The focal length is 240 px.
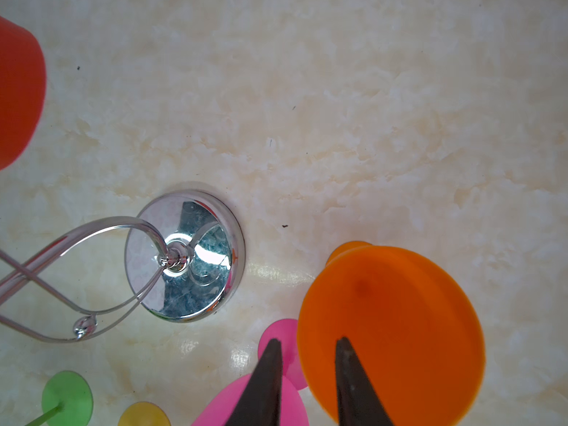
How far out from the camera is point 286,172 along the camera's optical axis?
29.2 cm

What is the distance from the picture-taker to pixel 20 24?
38.9 cm

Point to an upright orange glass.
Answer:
(412, 334)

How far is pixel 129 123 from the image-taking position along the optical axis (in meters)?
0.342

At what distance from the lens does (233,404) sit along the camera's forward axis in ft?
0.498

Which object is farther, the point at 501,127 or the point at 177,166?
the point at 177,166

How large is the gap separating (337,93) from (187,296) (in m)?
0.281

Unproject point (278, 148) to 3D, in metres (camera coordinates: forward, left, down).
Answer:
(0.295, 0.005, -0.072)

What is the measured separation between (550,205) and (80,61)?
601 mm

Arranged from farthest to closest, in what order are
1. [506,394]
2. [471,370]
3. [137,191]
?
[137,191], [506,394], [471,370]

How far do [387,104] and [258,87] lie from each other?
0.155 m

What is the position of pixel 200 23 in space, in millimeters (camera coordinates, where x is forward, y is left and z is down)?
(326, 106, -229)

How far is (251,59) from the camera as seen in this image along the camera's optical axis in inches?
12.16

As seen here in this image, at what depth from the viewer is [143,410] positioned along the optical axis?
31.7 cm

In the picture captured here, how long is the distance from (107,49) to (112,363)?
38.8 centimetres

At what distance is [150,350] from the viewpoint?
320 millimetres

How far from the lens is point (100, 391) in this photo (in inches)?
13.08

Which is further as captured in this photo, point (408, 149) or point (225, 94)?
point (225, 94)
